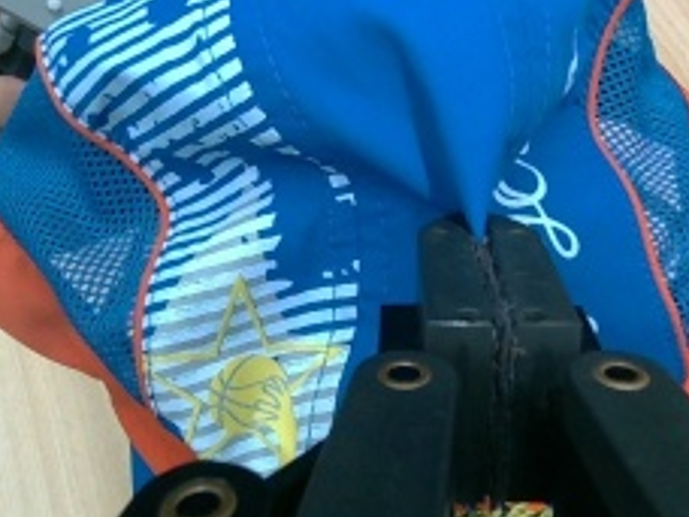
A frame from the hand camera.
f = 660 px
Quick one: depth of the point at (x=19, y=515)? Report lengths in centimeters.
34.6 centimeters
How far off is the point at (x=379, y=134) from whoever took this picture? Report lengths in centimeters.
11.8 centimeters
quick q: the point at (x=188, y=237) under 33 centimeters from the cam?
Yes
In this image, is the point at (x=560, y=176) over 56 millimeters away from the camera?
Yes
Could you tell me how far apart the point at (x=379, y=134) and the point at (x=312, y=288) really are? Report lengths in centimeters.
3.3 centimeters
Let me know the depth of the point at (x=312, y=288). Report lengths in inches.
5.1 inches
